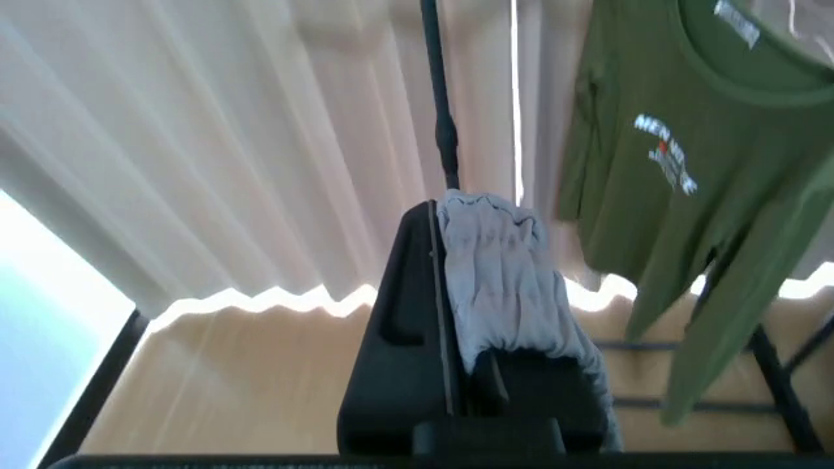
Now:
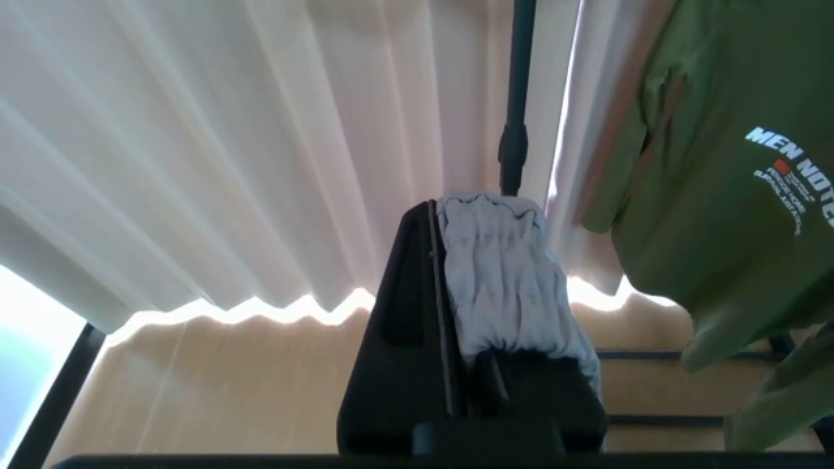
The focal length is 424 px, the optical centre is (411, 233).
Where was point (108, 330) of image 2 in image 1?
[152, 316]
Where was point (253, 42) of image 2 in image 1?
[265, 66]
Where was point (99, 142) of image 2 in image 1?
[151, 148]
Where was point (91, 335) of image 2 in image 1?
[137, 320]
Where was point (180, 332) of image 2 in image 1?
[211, 320]
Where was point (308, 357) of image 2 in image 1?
[317, 343]
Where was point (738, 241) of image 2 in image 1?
[649, 216]
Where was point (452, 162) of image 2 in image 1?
[432, 163]
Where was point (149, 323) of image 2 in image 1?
[186, 312]
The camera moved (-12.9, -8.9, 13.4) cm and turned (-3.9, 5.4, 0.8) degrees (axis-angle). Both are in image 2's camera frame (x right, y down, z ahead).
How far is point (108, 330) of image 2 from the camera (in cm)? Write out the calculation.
Same point in image 1: (152, 316)
Lens distortion: small
With the camera's turn undone = (152, 316) rotated by (3.9, -5.4, -0.8) degrees = (98, 295)
Parallax in y = 295 − 330 = -35 px
Pixels from centre = 295 − 233 = 62 px
Depth = (focal length × move down − pixels from centre × move ahead) ÷ parallax = (424 × (-8.9) − 62 × 13.4) ÷ (-35) = (-3773.6 − 830.8) ÷ (-35) = -4604.4 ÷ (-35) = 131.6 cm
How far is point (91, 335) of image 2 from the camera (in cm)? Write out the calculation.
Same point in image 1: (137, 320)
Lens distortion: small
With the camera's turn undone = (137, 320) rotated by (3.9, -5.4, -0.8) degrees = (82, 300)
Parallax in y = 300 − 335 = -35 px
Pixels from centre = 300 − 233 = 67 px
Depth = (focal length × move down − pixels from centre × move ahead) ÷ parallax = (424 × (-8.9) − 67 × 13.4) ÷ (-35) = (-3773.6 − 897.8) ÷ (-35) = -4671.4 ÷ (-35) = 133.5 cm
